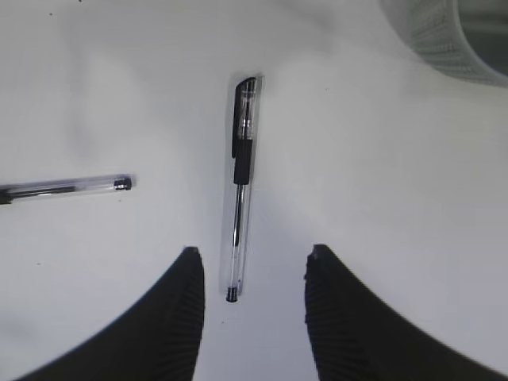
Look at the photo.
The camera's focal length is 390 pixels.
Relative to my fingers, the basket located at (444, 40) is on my right.
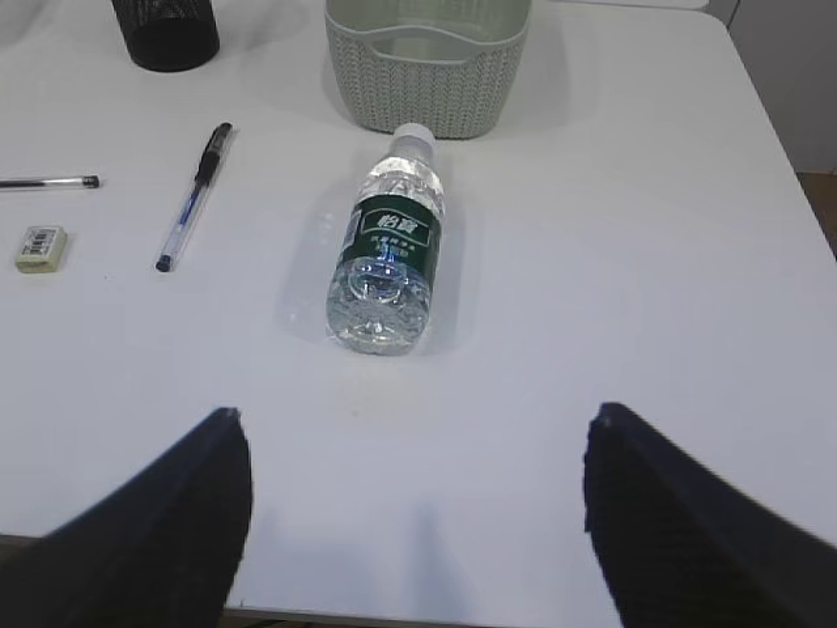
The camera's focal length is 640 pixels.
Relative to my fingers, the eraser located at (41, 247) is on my left.
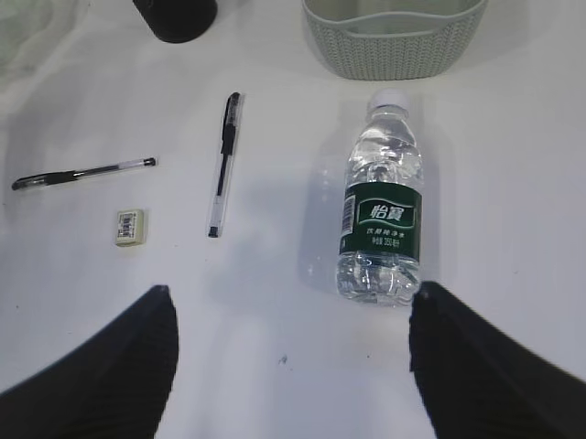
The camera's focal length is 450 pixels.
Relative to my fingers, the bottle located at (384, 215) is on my right.
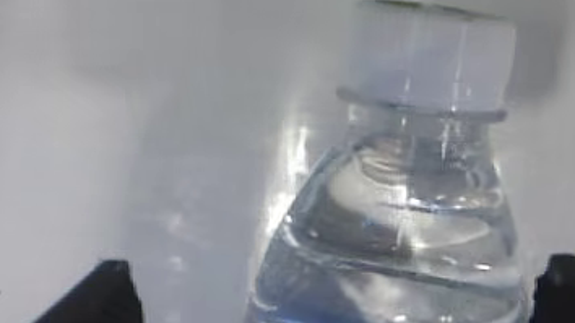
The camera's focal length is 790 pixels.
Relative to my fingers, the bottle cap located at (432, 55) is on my right.
